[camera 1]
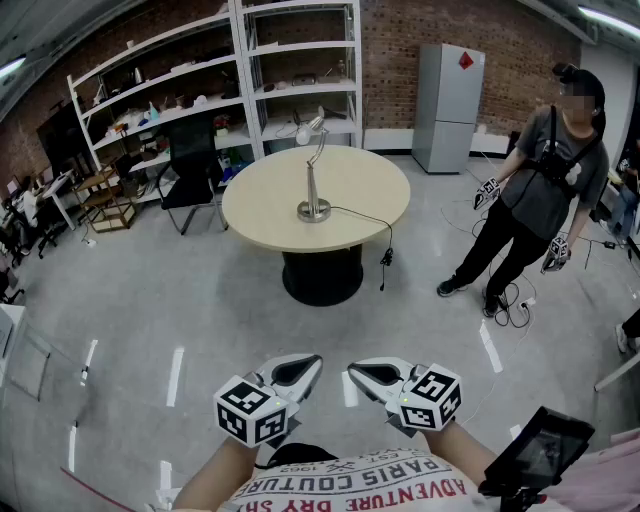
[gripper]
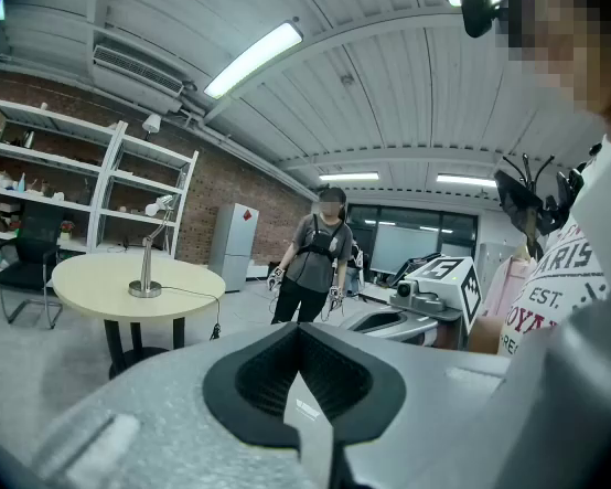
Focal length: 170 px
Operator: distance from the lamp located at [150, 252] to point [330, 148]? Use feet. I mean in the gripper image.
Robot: The distance separating the lamp located at [150, 252] and point [330, 148] is roughly 9.2 ft.
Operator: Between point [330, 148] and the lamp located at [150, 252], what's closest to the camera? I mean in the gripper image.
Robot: Between point [330, 148] and the lamp located at [150, 252], the one more in the foreground is the lamp located at [150, 252].
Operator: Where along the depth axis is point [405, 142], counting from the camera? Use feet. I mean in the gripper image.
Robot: Point [405, 142] lies at roughly 6.3 ft from the camera.
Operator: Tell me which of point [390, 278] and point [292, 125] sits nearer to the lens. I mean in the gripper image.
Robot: Between point [390, 278] and point [292, 125], the lens is nearest to point [292, 125].
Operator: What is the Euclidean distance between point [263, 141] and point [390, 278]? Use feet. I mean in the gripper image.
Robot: The distance of point [263, 141] from point [390, 278] is about 13.1 ft.
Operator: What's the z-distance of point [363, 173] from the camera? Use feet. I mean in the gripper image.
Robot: The range from the camera to point [363, 173] is 8.4 ft.
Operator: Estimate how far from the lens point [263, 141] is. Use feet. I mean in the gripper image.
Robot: In camera coordinates, point [263, 141] has a depth of 8.6 ft.
